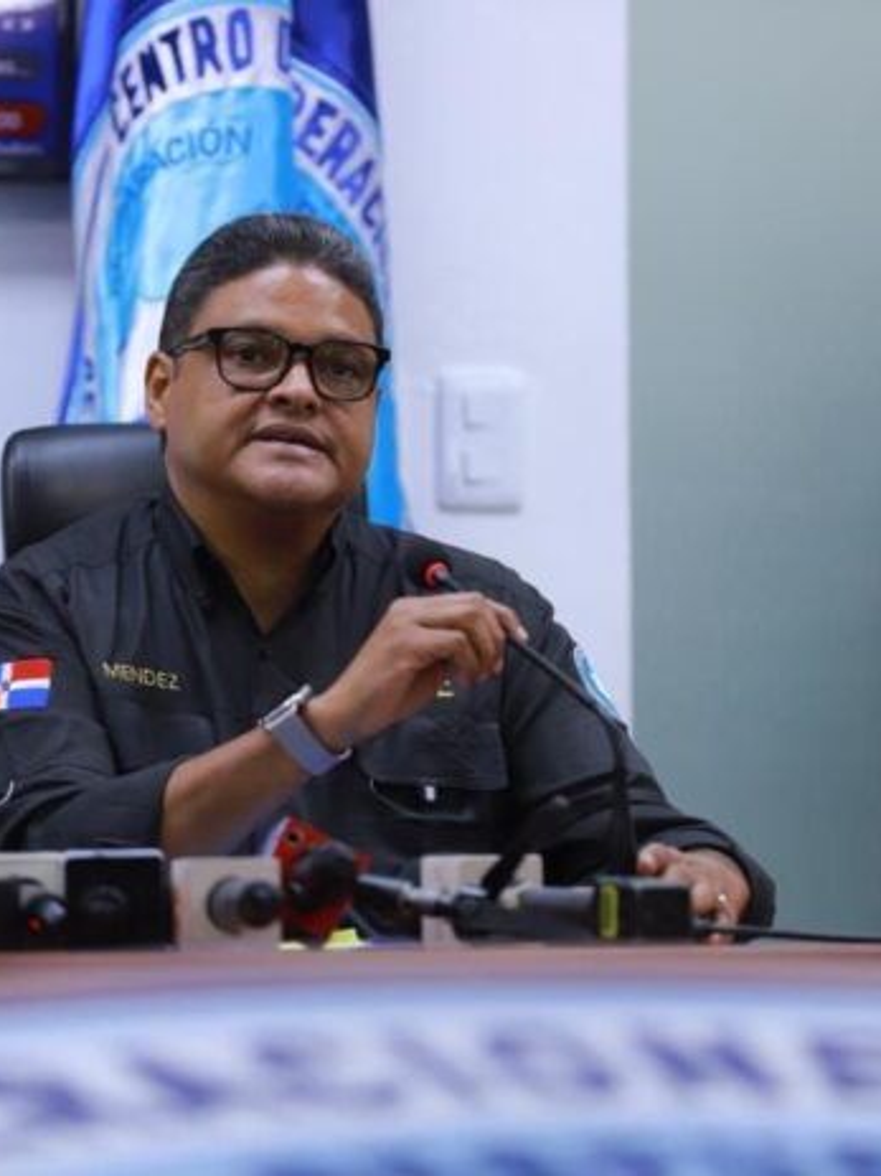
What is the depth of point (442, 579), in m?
2.839
